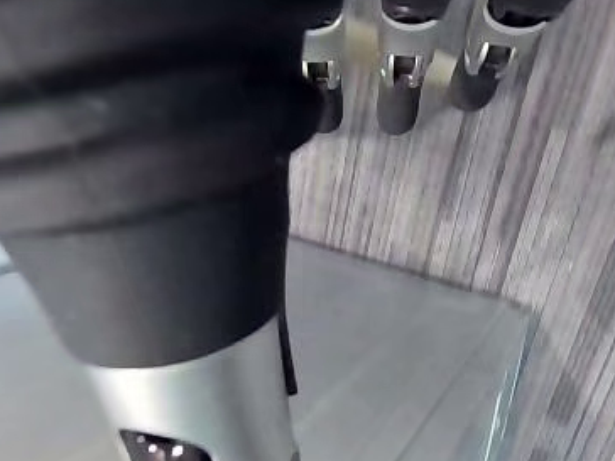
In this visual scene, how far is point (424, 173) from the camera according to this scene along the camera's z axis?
2.111ft

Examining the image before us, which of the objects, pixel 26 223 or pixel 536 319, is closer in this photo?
pixel 26 223

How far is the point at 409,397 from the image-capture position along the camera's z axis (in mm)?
412

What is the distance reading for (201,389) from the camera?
66 millimetres

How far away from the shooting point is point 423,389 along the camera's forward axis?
0.427 m

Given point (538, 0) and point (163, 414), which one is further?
point (538, 0)

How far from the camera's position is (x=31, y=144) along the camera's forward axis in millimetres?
52

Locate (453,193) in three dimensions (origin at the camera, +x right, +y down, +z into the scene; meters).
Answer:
(0.182, -0.046, 0.629)

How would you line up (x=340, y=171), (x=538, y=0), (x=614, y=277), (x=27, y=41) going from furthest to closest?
(x=340, y=171) → (x=614, y=277) → (x=538, y=0) → (x=27, y=41)

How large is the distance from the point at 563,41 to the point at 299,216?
1.304 ft

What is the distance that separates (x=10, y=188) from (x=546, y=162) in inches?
23.64

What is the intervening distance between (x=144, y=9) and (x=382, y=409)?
1.272ft

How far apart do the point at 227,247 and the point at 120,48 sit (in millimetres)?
24

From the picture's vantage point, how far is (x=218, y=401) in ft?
0.220

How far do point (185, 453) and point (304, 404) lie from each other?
1.117 ft

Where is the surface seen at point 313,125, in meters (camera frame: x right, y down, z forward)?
(0.001, -0.013, 0.067)

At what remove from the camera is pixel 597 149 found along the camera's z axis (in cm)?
54.0

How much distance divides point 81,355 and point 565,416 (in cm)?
68.7

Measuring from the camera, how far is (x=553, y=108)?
0.554m

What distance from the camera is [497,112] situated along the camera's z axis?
23.02 inches

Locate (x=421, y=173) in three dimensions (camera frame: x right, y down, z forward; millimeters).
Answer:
(145, -72, 645)

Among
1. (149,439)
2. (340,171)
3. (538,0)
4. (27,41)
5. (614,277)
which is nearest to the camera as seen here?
(27,41)

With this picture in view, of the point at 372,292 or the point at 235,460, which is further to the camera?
the point at 372,292
